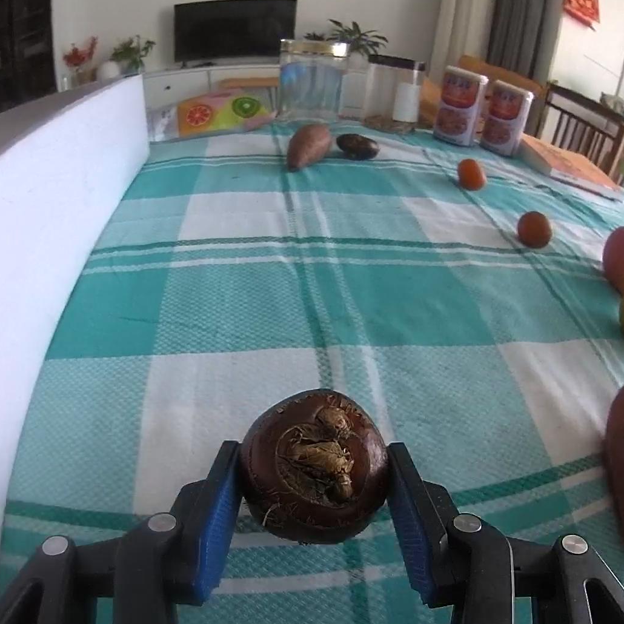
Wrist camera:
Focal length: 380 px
1. Using a depth slice that isolates whichever of the sweet potato seen at (311, 141) and the dark brown round fruit seen at (314, 455) is nearer, would the slice exclude the dark brown round fruit seen at (314, 455)?
no
2. Subtracting the camera distance of the dark brown round fruit seen at (314, 455) from that of the sweet potato seen at (311, 141), is the result negative or positive?
positive
3. Reading the image line by line, starting at the top like a page of text, which of the dark brown round fruit seen at (314, 455) or the sweet potato seen at (311, 141) comes later?
the dark brown round fruit
